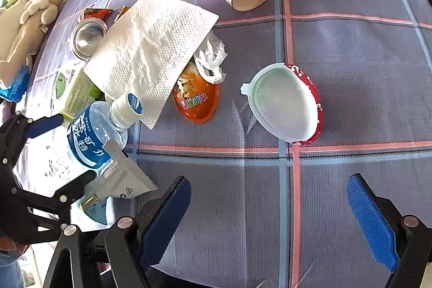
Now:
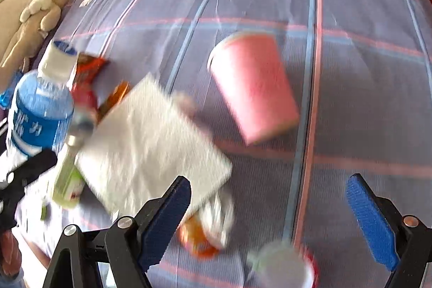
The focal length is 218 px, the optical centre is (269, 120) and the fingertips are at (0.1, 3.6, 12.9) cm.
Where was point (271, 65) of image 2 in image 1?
out of view
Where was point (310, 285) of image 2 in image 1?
[315, 115]
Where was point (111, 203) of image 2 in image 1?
[113, 90]
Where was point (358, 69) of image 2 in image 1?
out of view
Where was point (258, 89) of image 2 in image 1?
out of view
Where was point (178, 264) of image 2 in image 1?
[176, 140]
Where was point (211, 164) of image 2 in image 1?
[202, 16]
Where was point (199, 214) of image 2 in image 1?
[193, 63]
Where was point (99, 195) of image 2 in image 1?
[103, 87]
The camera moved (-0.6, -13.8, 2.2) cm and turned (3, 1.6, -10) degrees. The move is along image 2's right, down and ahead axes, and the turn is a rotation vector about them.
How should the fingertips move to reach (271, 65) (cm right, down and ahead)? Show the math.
Same point in image 1: out of view, so can't triangulate
Depth by eye ≈ 18.0 cm
Right of the camera ≈ 0.2 cm
Down from the camera ≈ -4.7 cm
From the fingertips = (right, down, depth) − fingertips = (0.2, -4.7, 18.0) − (0.1, 3.6, 12.9) = (0.1, -8.3, 5.1) cm
Between the fingers? no
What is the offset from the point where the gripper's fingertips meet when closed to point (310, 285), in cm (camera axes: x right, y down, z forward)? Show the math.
Same point in image 1: (315, 115)
Lens distortion: too large to triangulate
Depth by eye ≈ 15.4 cm
Right of the camera ≈ 3.8 cm
Down from the camera ≈ 15.0 cm
From the fingertips = (right, down, depth) − fingertips = (3.8, 15.0, 15.4) − (0.1, 3.6, 12.9) = (3.7, 11.4, 2.5) cm
Between the fingers? no
